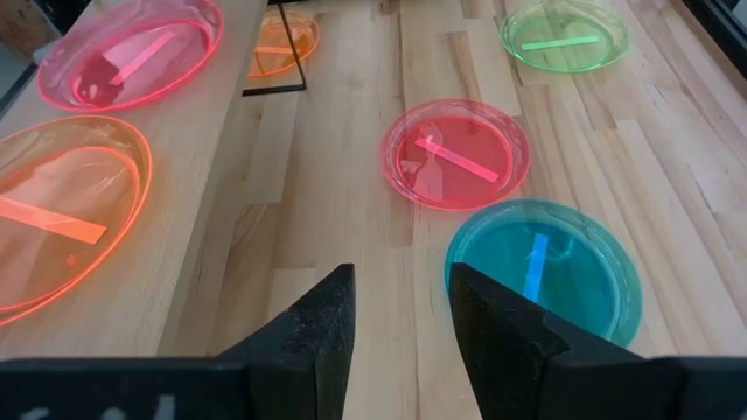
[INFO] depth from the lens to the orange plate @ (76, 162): 26 cm
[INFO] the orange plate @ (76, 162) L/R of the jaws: Left
